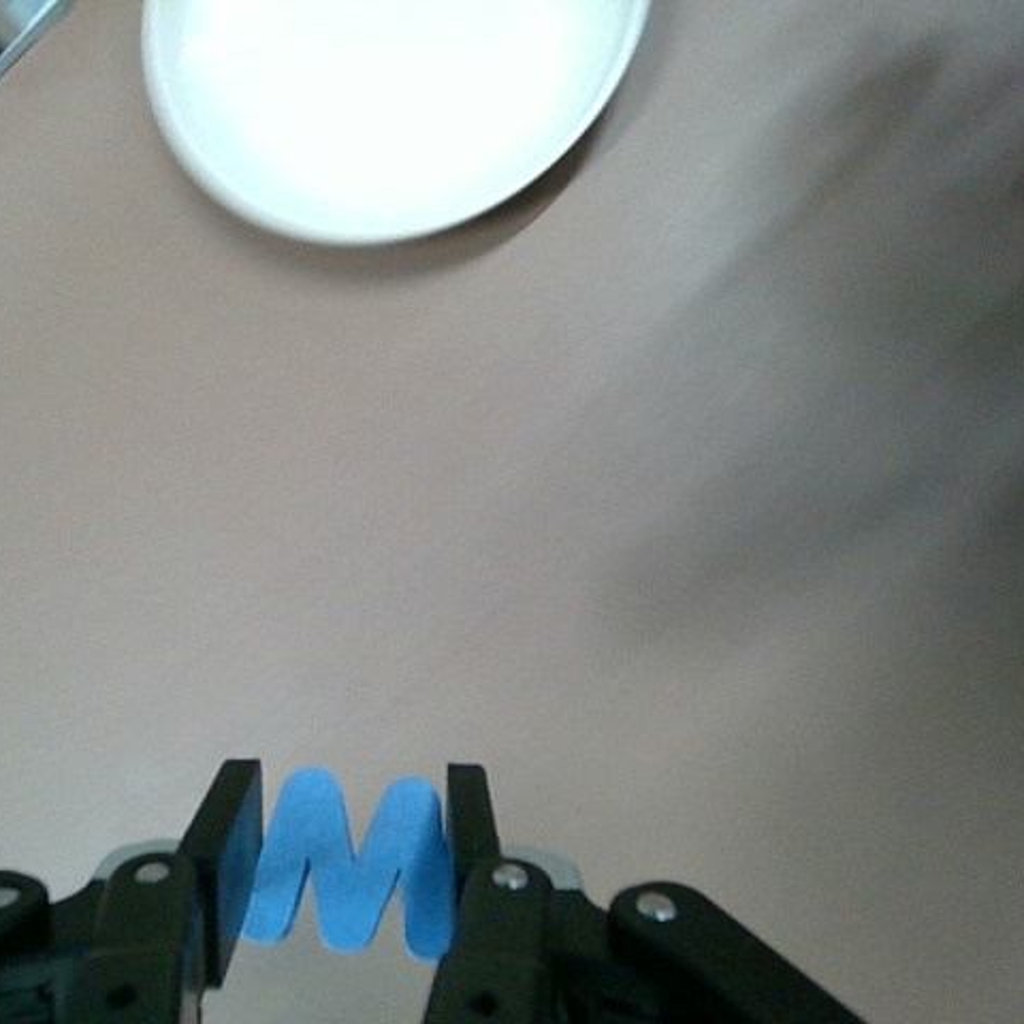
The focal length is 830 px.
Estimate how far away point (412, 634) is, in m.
0.324
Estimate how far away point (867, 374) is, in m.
0.294
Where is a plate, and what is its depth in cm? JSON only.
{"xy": [346, 122], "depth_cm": 33.8}
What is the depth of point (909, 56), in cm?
29.7
